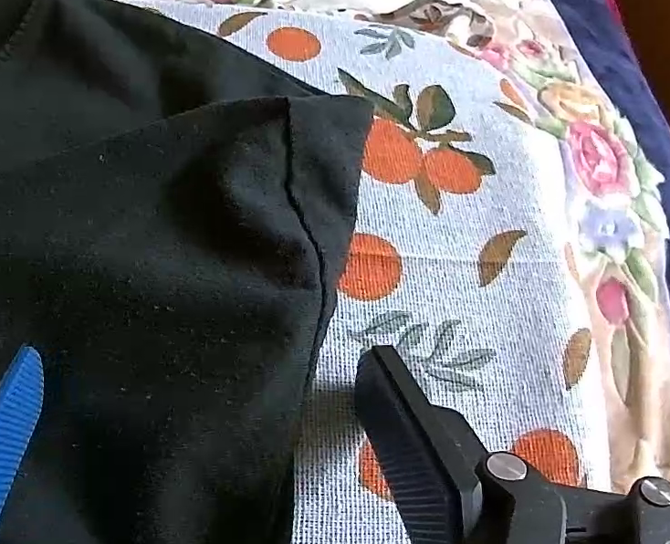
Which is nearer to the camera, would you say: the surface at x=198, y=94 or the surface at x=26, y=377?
I'd say the surface at x=26, y=377.
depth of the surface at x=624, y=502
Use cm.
8.1 centimeters.
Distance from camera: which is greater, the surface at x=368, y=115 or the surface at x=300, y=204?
the surface at x=368, y=115
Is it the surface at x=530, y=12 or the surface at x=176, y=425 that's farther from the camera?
Farther: the surface at x=530, y=12
